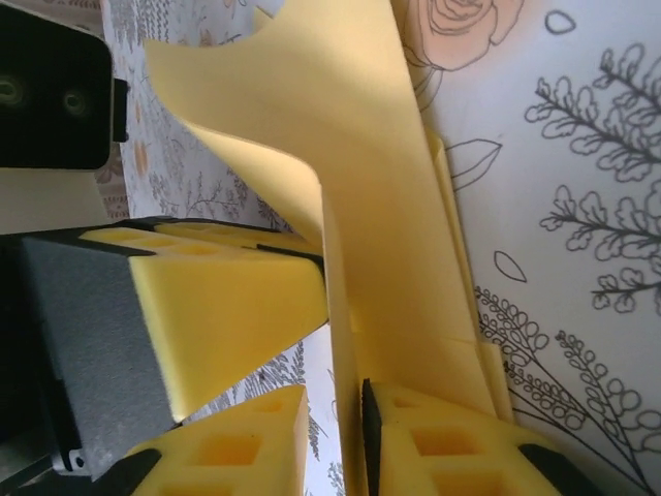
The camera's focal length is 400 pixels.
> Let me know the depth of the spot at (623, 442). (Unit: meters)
roughly 0.06 meters
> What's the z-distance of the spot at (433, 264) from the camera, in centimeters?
roughly 8 centimeters
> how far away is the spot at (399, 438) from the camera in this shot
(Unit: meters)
roughly 0.06 meters
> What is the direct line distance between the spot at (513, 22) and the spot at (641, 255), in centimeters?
roughly 4 centimeters
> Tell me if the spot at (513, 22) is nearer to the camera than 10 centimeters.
yes
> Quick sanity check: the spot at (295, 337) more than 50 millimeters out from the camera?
yes
